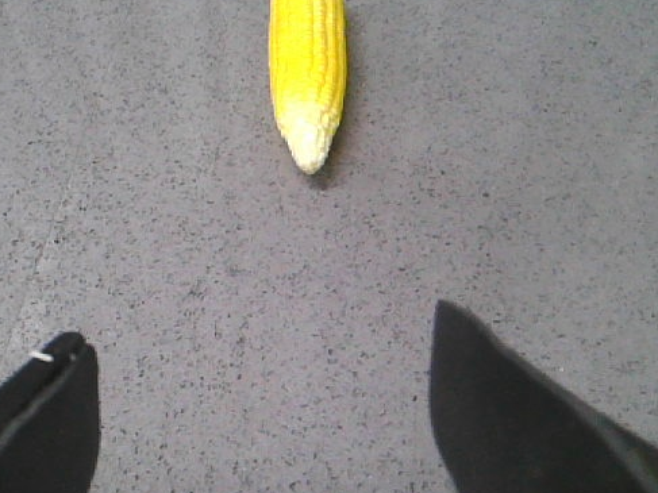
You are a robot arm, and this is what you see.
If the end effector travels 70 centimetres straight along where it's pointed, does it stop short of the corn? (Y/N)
N
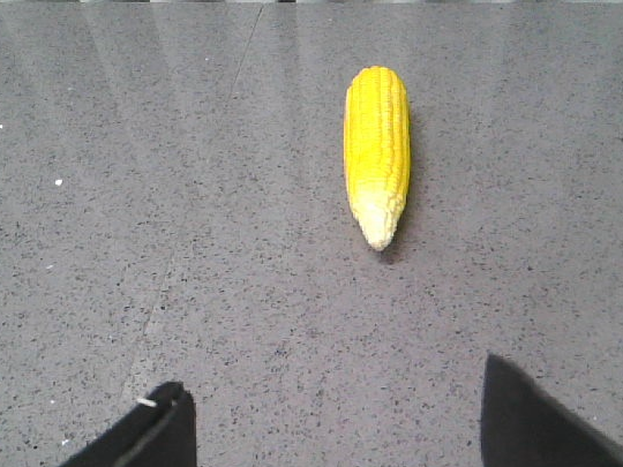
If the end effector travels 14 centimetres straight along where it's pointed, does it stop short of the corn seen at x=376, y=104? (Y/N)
Y
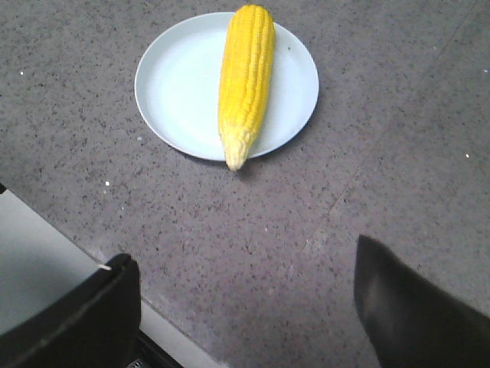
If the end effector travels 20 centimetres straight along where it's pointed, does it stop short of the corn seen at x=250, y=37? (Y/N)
Y
